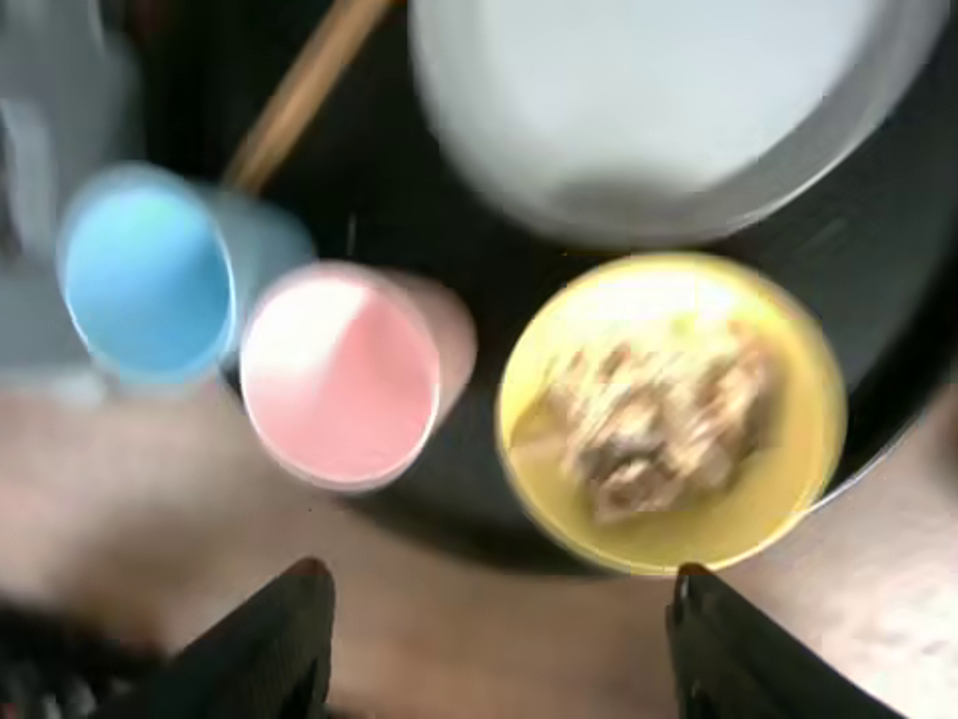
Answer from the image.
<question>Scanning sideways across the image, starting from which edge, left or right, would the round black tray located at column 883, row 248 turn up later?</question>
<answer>left</answer>
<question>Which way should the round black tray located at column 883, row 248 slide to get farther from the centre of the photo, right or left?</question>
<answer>right</answer>
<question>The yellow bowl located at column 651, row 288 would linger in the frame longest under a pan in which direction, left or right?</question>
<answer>right</answer>
